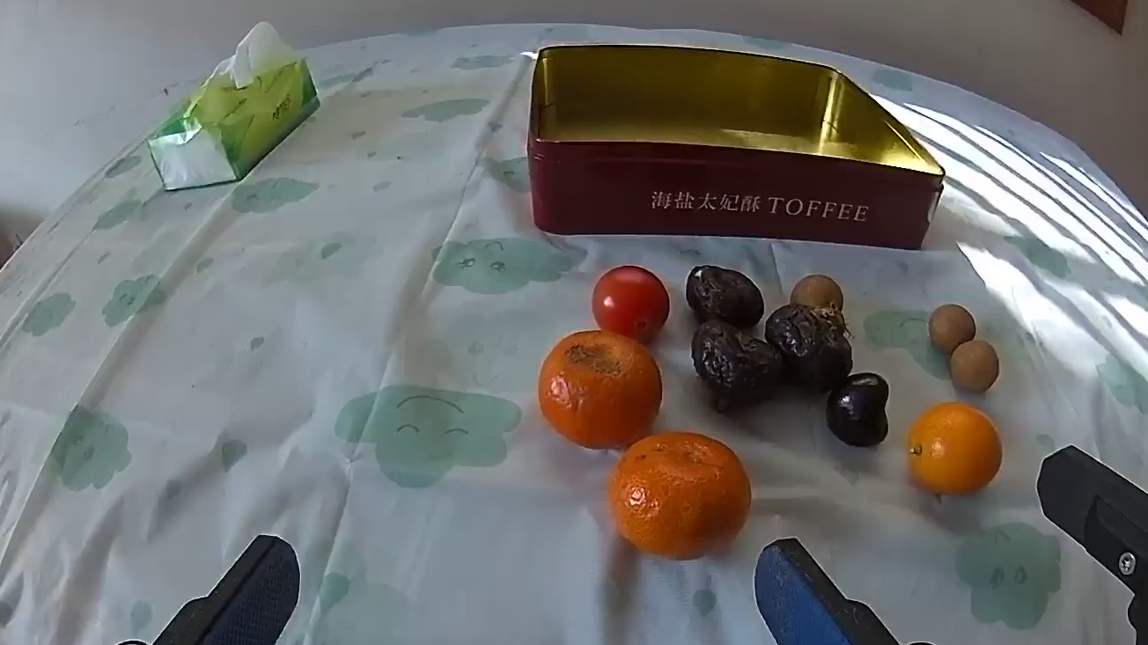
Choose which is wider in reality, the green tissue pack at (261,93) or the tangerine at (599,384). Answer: green tissue pack
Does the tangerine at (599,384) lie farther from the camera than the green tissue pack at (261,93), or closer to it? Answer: closer
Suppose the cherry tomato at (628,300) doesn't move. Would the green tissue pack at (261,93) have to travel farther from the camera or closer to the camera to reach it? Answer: closer
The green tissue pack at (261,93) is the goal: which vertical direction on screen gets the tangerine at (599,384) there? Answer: up
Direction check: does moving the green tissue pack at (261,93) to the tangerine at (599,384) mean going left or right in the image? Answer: right
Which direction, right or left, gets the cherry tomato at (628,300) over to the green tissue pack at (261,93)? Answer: left
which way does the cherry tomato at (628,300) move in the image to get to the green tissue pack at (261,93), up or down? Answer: up
